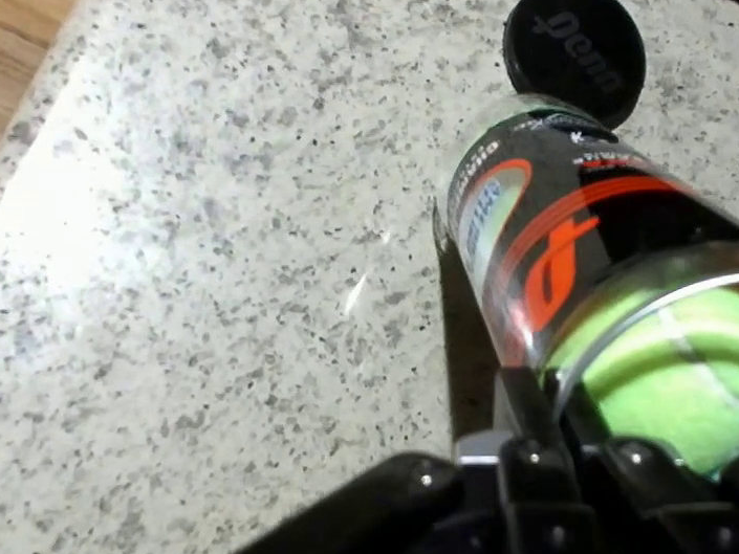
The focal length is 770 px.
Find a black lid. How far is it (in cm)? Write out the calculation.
Position in the image: (574, 54)
Endpoints: (509, 17), (644, 79)
Size in the image = √((644 − 509)² + (79 − 17)²) = 149 px
Real size ≈ 7.7 cm
Depth = focal length × real size ÷ size in the image = 770 × 7.7 ÷ 149 = 39.8 cm
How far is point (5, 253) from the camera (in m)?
0.294
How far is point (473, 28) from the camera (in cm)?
37.5
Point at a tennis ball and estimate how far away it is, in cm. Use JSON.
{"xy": [695, 394], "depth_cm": 16.4}
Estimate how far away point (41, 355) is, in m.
0.293
